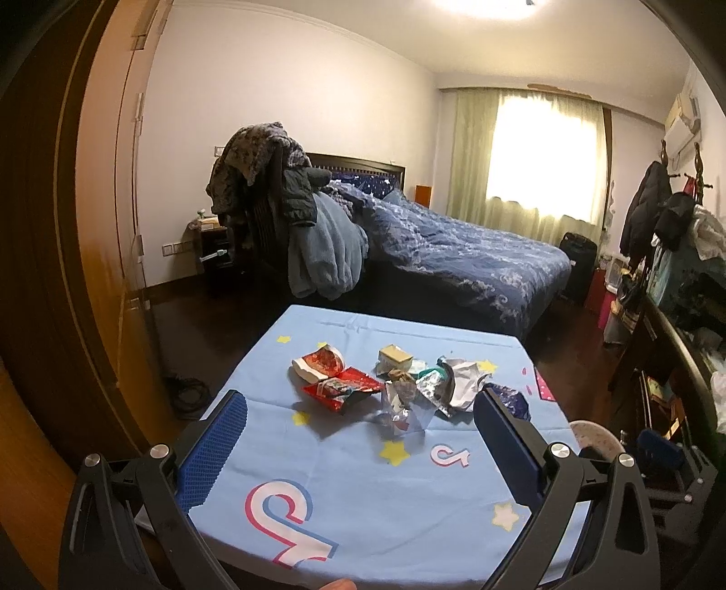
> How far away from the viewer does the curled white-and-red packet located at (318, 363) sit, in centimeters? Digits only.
43.6
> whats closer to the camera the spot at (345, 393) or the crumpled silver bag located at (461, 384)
spot at (345, 393)
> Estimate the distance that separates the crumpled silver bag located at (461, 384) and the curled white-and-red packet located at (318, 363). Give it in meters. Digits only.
0.230
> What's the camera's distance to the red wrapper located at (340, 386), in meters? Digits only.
0.360
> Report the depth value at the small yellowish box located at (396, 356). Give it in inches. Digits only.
17.8
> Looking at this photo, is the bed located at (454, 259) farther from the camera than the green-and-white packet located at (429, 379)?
yes
